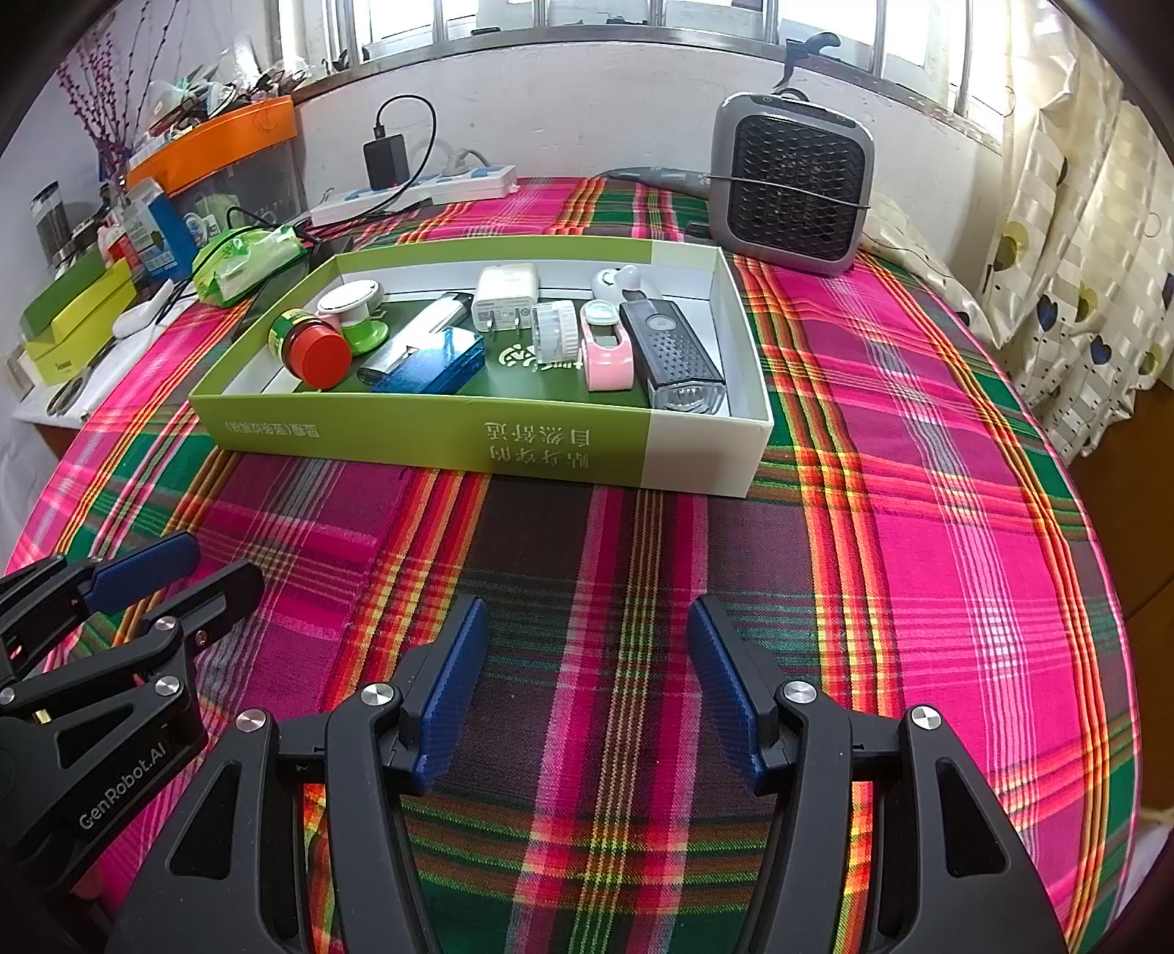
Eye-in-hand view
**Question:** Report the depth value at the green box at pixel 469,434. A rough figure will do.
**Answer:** It's about 14 cm away.

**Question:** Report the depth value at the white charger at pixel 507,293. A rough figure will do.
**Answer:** It's about 20 cm away.

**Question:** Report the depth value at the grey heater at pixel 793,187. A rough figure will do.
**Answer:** It's about 23 cm away.

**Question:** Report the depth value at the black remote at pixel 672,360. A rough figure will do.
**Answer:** It's about 16 cm away.

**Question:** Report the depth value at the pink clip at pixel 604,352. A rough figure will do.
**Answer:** It's about 17 cm away.

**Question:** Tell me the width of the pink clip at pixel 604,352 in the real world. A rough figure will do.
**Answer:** Looks like 2 cm.

